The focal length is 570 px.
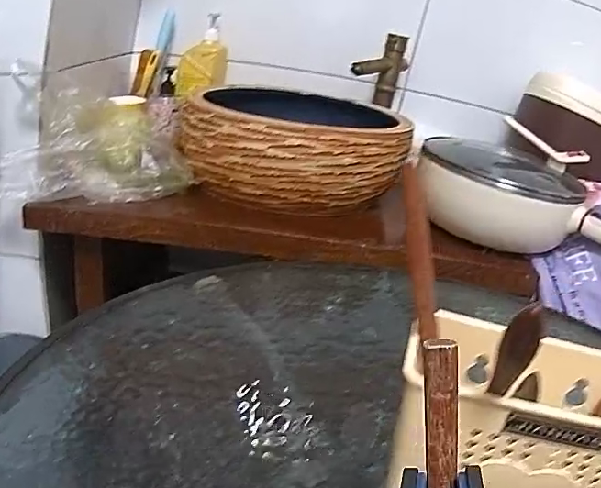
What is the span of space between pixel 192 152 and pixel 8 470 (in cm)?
60.1

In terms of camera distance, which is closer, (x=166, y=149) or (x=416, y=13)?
(x=166, y=149)

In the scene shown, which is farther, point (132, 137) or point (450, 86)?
point (450, 86)

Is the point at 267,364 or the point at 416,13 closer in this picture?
the point at 267,364

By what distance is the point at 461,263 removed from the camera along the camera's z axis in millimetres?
792

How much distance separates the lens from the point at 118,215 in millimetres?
795

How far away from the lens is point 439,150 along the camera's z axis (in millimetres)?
861

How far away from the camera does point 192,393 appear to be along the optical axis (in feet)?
1.486

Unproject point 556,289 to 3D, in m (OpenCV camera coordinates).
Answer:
(0.389, 0.064, 0.796)

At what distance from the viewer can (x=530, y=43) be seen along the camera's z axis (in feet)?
3.619

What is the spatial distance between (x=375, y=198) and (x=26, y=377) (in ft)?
2.065

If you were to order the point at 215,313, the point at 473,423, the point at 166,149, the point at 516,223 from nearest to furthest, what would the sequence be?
the point at 473,423, the point at 215,313, the point at 516,223, the point at 166,149

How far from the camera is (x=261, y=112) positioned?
1.063 metres

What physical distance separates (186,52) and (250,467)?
90.9 cm

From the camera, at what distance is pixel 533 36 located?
1.097 metres

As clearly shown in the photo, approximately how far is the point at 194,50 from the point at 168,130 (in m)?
0.258

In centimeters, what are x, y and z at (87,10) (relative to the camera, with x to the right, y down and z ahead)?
(-38.5, -40.6, 86.9)

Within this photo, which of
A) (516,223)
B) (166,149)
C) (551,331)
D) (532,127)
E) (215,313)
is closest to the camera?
(215,313)

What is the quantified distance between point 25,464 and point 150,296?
263 millimetres

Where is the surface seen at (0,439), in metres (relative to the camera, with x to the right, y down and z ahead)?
(-0.238, 0.132, 0.369)

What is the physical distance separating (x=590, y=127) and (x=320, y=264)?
58.7 cm

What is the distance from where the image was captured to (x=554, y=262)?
82.7cm

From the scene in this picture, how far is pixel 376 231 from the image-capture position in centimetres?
84.8
